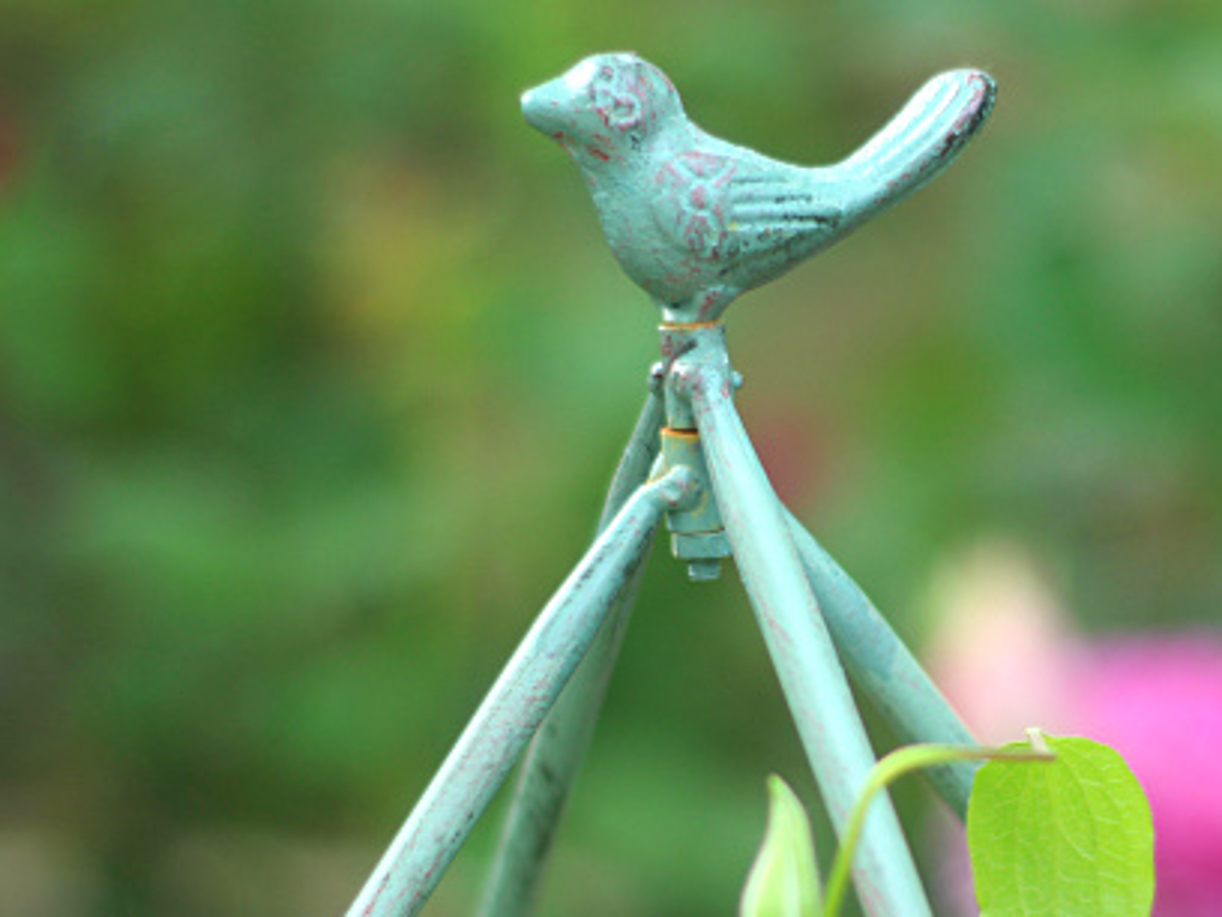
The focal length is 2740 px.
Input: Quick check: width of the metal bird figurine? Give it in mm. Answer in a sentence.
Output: I'd put it at 35 mm.
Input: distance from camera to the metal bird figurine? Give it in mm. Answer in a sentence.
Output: That's 423 mm.
